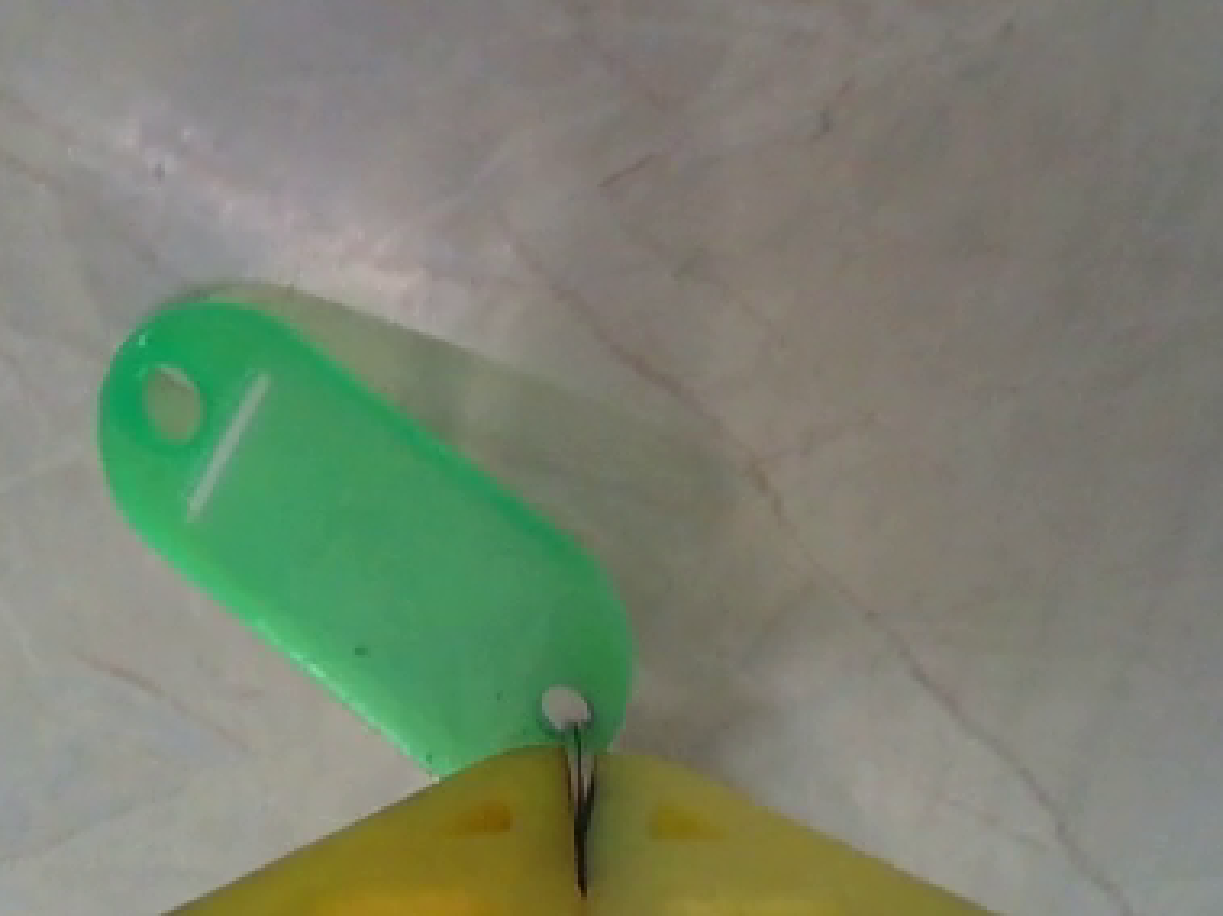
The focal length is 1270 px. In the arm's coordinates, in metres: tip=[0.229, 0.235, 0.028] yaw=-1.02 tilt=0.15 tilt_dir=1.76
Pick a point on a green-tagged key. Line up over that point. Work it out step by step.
Green-tagged key: pixel (350, 533)
Spot straight below the gripper: (603, 693)
Gap right in the picture ≈ -0.021 m
Gap up in the picture ≈ 0.014 m
Picture right, in the arm's axes = (cos(yaw), sin(yaw)) = (cos(-1.02), sin(-1.02)) = (0.523, -0.852)
Picture up, in the arm's axes = (-sin(yaw), cos(yaw)) = (0.852, 0.523)
Move = gap right * picture right + gap up * picture up = -0.021 * (0.523, -0.852) + 0.014 * (0.852, 0.523) = (0.001, 0.025) m
Target = tip + move = (0.229, 0.235) + (0.001, 0.025) = (0.230, 0.260) m
Length of the move = sqrt(0.001^2 + 0.025^2) = 0.025 m
Lined up before moving (within 0.02 m)? 0.025 >= 0.02, so no
